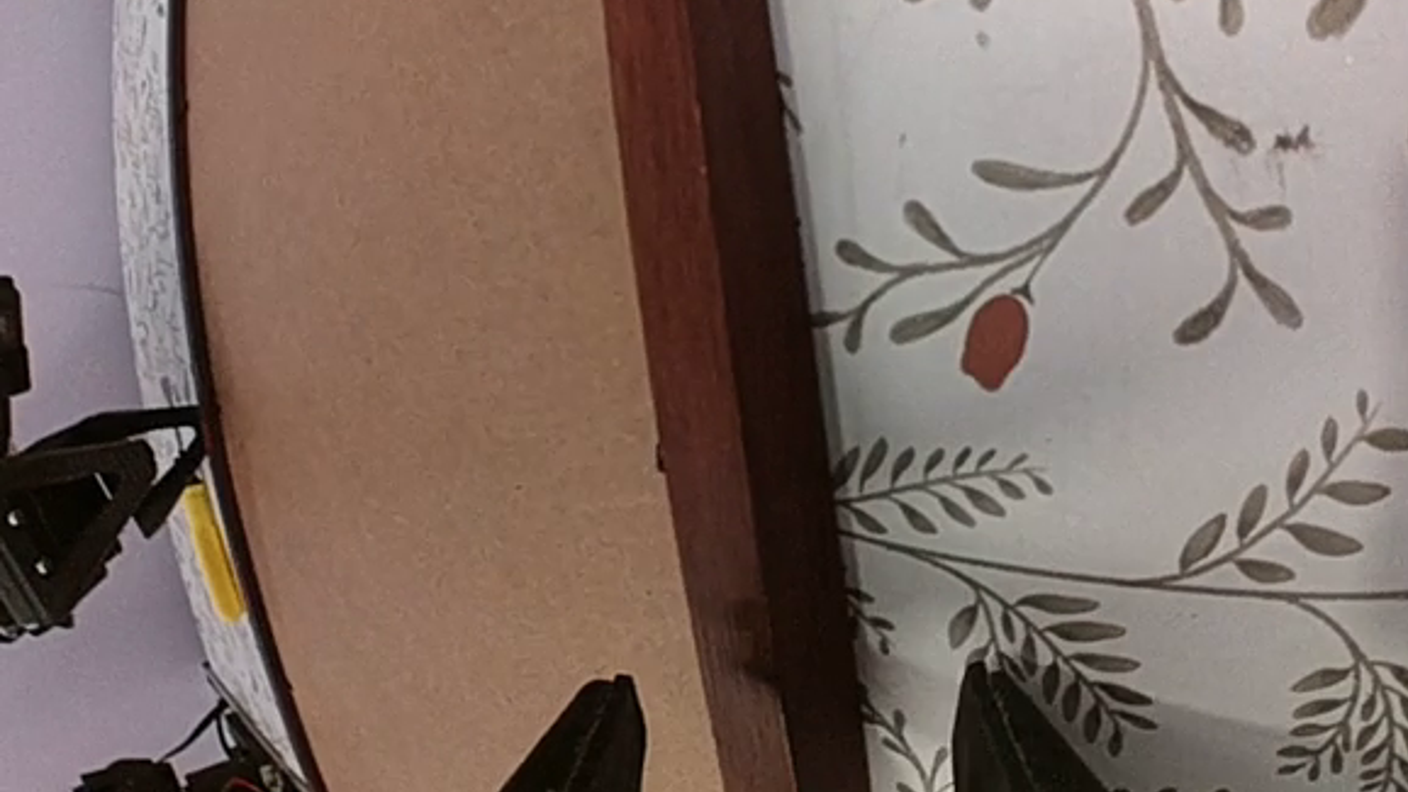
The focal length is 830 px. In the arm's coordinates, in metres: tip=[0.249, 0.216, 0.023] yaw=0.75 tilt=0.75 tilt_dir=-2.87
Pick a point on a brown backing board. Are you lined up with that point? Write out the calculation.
Brown backing board: at (712, 208)
Going straight down, the gripper lands at: (850, 673)
Offset right in the picture ≈ -0.014 m
Offset up in the picture ≈ 0.061 m
Picture right, in the arm's axes = (cos(yaw), sin(yaw)) = (cos(0.75), sin(0.75)) = (0.732, 0.682)
Picture up, in the arm's axes = (-sin(yaw), cos(yaw)) = (-0.682, 0.732)
Move = offset right × picture right + offset up × picture up = -0.014 × (0.732, 0.682) + 0.061 × (-0.682, 0.732) = (-0.052, 0.035) m
Target = tip + move = (0.249, 0.216) + (-0.052, 0.035) = (0.197, 0.251) m
Length of the move = √((-0.052)² + 0.035²) = 0.063 m
Lined up (within 0.02 m)? 0.063 ≥ 0.02, so no
